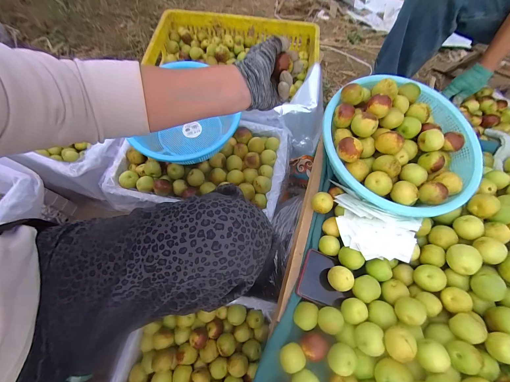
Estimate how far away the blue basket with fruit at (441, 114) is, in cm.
40.8
